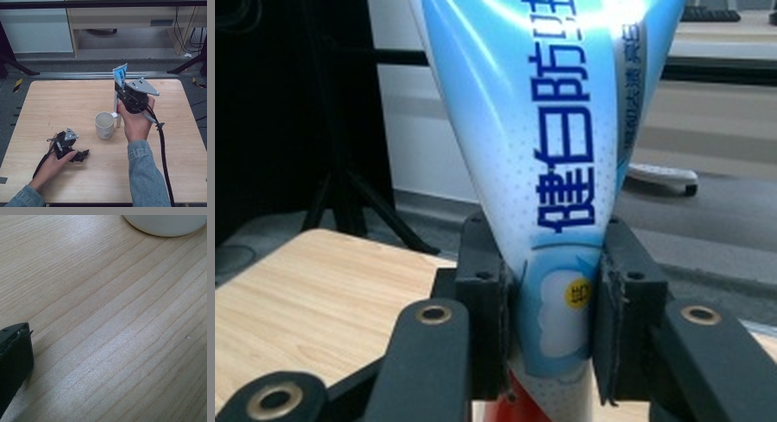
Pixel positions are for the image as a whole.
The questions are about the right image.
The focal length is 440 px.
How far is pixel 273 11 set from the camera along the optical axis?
4.581 feet

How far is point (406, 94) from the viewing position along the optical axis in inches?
67.83

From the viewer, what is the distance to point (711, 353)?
0.060m

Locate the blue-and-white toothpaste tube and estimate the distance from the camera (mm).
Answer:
(550, 126), 77 mm

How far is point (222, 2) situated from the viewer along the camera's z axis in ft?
4.157

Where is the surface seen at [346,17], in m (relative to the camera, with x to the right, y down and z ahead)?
(-0.493, -0.638, 1.461)

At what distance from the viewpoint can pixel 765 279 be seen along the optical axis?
1.403 meters

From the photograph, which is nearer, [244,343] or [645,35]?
[645,35]

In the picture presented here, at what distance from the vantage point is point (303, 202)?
5.556 feet

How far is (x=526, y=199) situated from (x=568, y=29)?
0.100 ft

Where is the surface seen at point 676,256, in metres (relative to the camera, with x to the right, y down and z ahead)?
(0.636, 0.161, 1.536)

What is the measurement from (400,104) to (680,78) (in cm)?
110.4

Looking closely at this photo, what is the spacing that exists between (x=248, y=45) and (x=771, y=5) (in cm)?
174.2

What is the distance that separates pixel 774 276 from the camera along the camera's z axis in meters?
1.407

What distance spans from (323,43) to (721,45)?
119.5cm

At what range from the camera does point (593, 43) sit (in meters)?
0.077

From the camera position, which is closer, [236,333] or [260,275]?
[236,333]

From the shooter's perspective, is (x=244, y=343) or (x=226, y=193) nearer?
(x=244, y=343)
